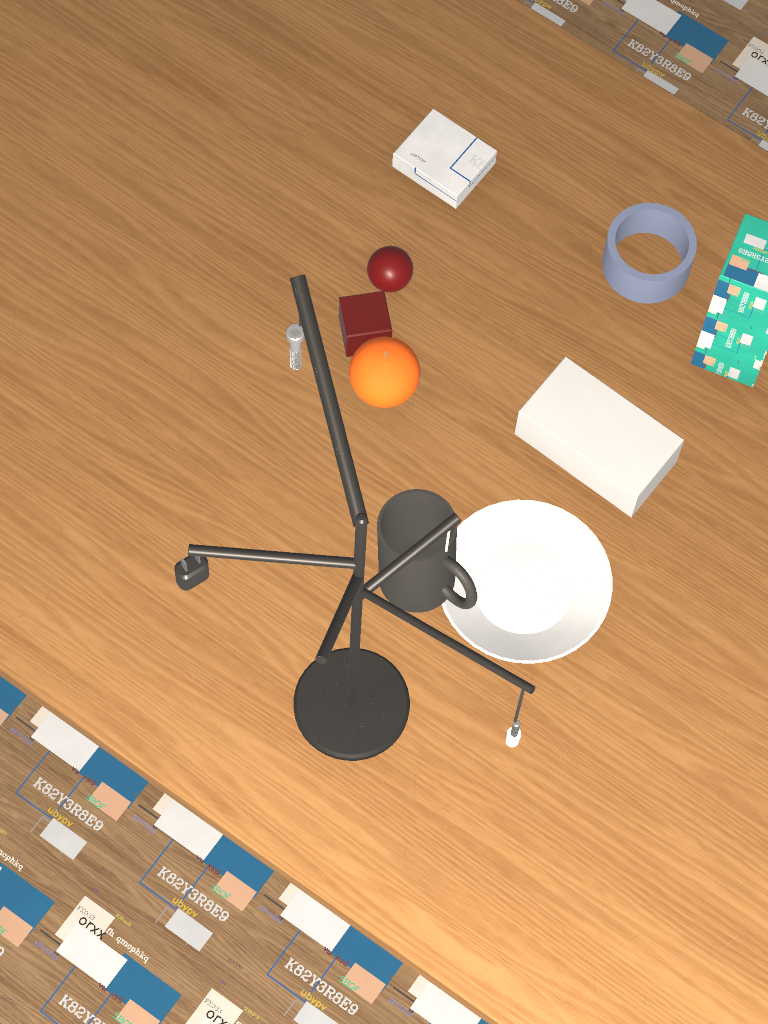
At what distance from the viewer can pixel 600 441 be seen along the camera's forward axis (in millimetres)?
2344

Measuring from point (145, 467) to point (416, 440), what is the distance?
0.274 metres

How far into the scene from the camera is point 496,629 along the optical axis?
231.6cm

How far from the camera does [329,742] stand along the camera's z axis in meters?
2.258

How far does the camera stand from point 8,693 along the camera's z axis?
3154 mm

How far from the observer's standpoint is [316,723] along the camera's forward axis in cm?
226.5

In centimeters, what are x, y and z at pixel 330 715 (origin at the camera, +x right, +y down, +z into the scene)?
(-5.1, 19.4, 226.8)

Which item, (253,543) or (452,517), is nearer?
(452,517)

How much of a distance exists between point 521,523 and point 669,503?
0.503ft

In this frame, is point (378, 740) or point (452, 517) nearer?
point (452, 517)

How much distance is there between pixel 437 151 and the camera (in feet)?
8.205

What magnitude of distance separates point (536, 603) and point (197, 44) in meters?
0.734

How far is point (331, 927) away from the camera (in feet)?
9.987

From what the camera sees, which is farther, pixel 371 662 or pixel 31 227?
pixel 31 227

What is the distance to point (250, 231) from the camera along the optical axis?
248.8 centimetres

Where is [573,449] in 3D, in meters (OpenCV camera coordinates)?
(0.186, -0.062, 2.340)

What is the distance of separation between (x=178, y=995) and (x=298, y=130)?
1.132 metres
